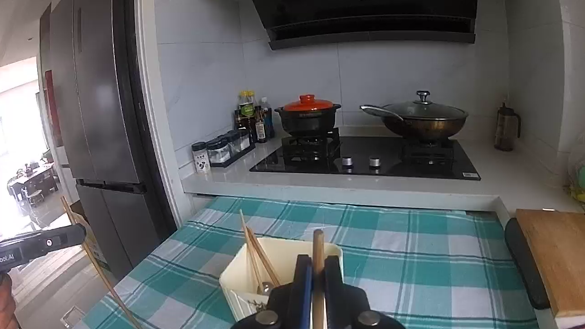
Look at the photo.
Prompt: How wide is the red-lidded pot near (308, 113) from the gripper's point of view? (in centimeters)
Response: approx. 20.4 cm

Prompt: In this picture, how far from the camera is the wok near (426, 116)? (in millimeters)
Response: approx. 801 mm

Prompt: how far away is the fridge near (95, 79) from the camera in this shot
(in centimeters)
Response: approx. 82.3 cm

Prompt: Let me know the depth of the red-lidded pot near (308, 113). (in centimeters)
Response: approx. 95.1 cm

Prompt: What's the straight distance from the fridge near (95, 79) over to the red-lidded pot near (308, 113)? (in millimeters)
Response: approx. 924 mm

